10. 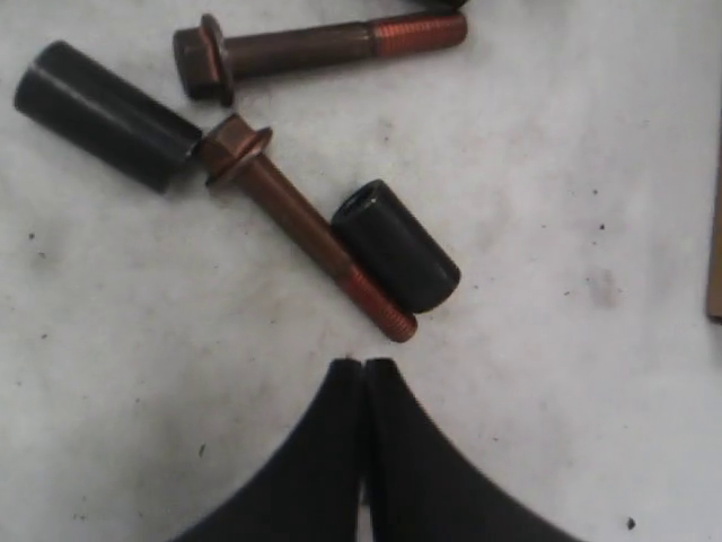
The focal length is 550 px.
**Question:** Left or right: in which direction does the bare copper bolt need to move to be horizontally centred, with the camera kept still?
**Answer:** right

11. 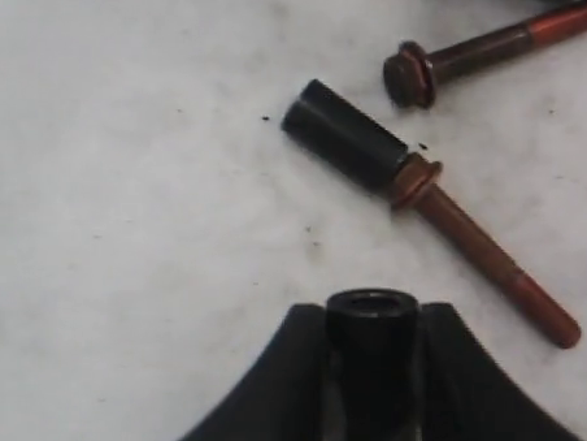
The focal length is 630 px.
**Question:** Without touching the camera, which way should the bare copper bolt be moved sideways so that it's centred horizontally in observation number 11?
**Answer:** left

